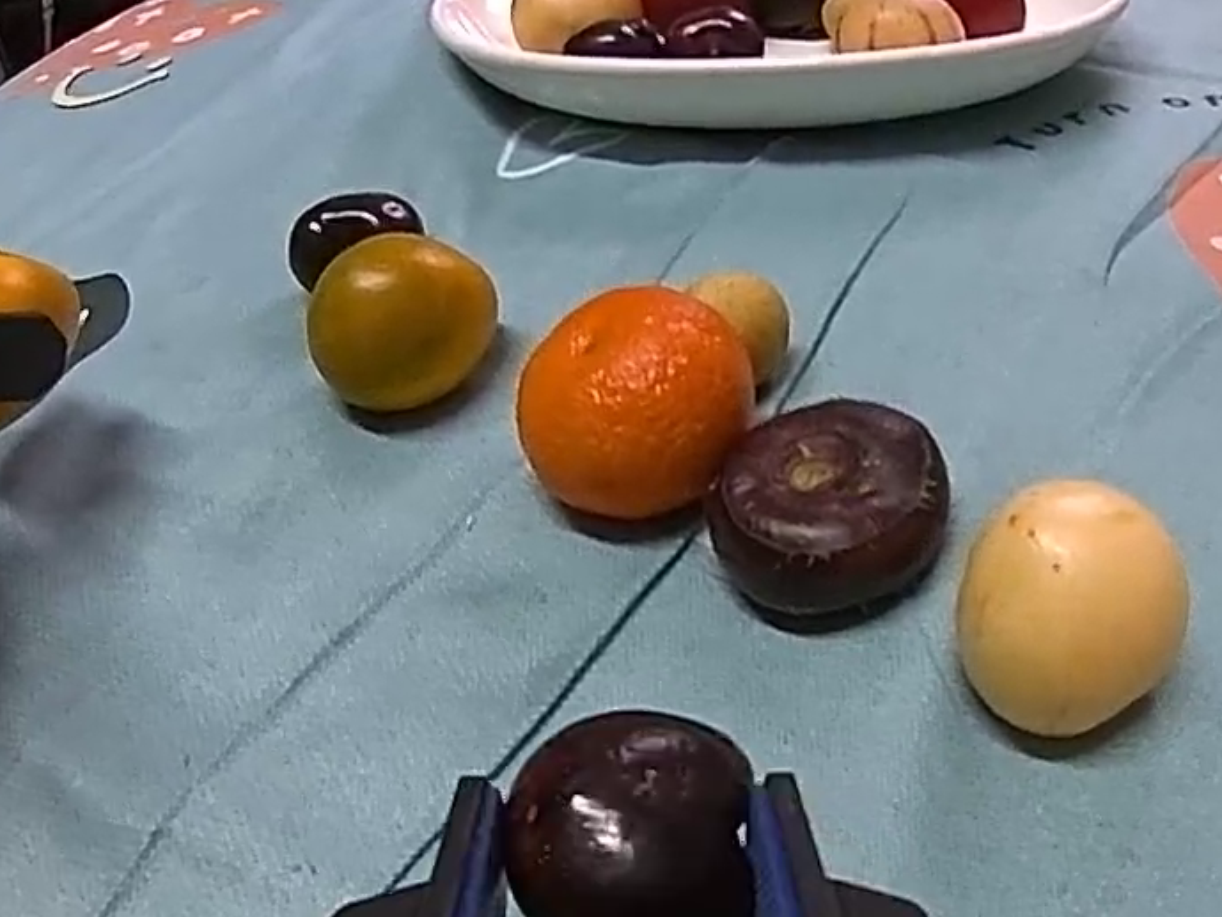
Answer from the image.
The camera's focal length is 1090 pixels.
1. gripper aperture needed for the tangerine near (632, 396) in millimetres? Answer in JSON.
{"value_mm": 40}
2. Estimate the real-world distance between the dark purple fruit near (316, 227) and the pale yellow fruit near (1075, 587). Give it in millimetres. Answer in JSON.
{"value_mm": 207}
3. Can you tell how far the dark purple fruit near (316, 227) is from the camera in millimetres? Answer in JSON.
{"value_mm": 265}
4. Please compute the straight-line distance between the dark brown round fruit near (623, 836) and the tangerine near (632, 396). Give it in millimetres. Answer in JSON.
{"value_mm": 95}
